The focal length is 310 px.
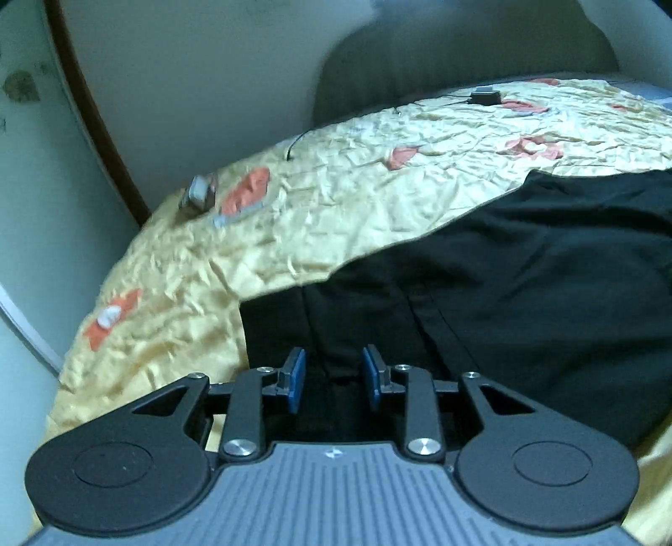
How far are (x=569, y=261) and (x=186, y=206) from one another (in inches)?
21.17

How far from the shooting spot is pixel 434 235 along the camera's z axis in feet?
0.748

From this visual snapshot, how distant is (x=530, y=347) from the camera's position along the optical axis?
0.457ft

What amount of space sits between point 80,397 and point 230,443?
0.280 meters

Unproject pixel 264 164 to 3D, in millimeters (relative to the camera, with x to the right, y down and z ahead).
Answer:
(-144, -239, 620)

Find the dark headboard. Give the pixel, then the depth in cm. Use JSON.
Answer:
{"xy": [441, 76], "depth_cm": 101.7}

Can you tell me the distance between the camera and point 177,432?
2.41 inches

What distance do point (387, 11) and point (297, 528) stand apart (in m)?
1.351

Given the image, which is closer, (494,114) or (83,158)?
(494,114)

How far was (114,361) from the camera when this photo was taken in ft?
0.794

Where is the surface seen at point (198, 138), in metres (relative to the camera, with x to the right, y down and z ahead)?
(-0.504, -0.521, 1.011)

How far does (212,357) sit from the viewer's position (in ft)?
0.692

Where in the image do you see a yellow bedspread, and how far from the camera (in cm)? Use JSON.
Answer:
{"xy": [336, 198], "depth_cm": 37.2}

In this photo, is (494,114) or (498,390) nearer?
(498,390)

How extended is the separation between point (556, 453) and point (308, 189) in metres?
0.412

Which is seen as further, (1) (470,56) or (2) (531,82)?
(1) (470,56)

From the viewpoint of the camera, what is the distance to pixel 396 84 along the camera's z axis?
3.328ft

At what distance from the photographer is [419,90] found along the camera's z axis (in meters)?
1.039

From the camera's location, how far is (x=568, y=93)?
533mm
